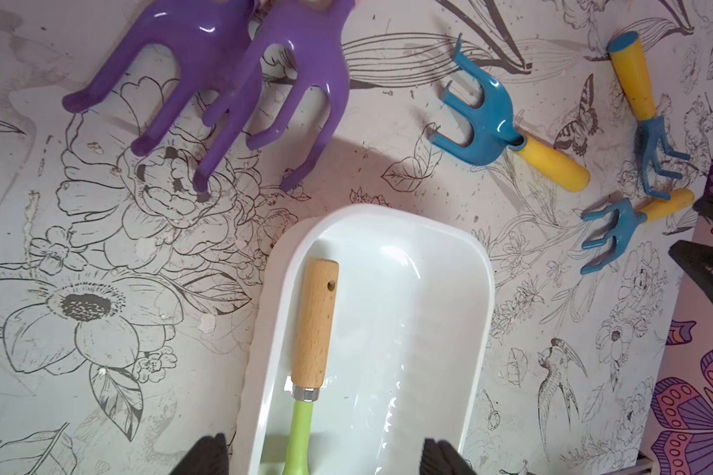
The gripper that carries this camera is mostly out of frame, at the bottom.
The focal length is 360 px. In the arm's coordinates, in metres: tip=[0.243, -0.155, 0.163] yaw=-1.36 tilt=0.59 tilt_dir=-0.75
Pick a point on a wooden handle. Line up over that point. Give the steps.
Wooden handle: pixel (313, 330)
Spot straight below the gripper: (211, 310)
Offset right in the picture ≈ 0.058 m
Offset up in the picture ≈ -0.014 m
Picture right, in the arm's axes = (cos(yaw), sin(yaw)) = (cos(-1.36), sin(-1.36)) = (0.209, -0.978)
Picture up, in the arm's axes = (-sin(yaw), cos(yaw)) = (0.978, 0.209)
Move = offset right * picture right + offset up * picture up = 0.058 * (0.209, -0.978) + (-0.014) * (0.978, 0.209) = (-0.002, -0.060) m
New position = tip + move = (0.243, -0.155) + (-0.002, -0.060) = (0.241, -0.215) m
Distance to move = sqrt((-0.002)^2 + (-0.060)^2) = 0.060 m
Lined up already (within 0.02 m)? 0.060 >= 0.02, so no
